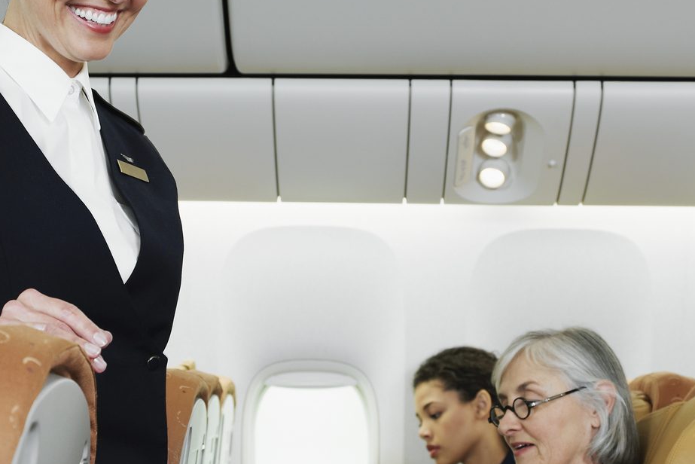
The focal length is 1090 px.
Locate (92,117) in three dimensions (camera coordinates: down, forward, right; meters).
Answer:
(-0.18, 1.74, -0.41)

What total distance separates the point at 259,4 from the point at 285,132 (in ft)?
2.11

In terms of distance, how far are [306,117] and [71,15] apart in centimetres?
246

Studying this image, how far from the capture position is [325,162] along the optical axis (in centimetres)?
430

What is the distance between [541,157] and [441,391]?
1.04m

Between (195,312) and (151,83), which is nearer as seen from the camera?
(151,83)

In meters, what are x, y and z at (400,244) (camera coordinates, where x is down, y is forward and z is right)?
(0.06, 5.06, 0.24)

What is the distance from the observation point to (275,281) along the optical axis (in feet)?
16.6

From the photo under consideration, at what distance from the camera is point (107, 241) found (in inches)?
61.4

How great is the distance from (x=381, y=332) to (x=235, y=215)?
88 cm

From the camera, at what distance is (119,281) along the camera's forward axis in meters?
1.50

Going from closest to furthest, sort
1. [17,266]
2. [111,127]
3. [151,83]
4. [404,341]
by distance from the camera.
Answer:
[17,266]
[111,127]
[151,83]
[404,341]

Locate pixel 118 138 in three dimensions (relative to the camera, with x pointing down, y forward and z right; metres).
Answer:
(-0.15, 1.79, -0.38)

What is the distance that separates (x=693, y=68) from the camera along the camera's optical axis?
12.7 feet

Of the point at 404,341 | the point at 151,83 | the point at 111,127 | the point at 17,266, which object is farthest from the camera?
the point at 404,341

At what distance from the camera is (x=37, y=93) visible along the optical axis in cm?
160

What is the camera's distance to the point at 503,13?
3681 mm

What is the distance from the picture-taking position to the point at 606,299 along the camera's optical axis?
5.09m

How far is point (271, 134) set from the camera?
4160 mm

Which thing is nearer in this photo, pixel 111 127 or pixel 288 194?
pixel 111 127

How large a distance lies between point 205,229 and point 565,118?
1778 mm

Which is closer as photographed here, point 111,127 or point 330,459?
point 111,127

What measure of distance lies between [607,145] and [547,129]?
0.24m
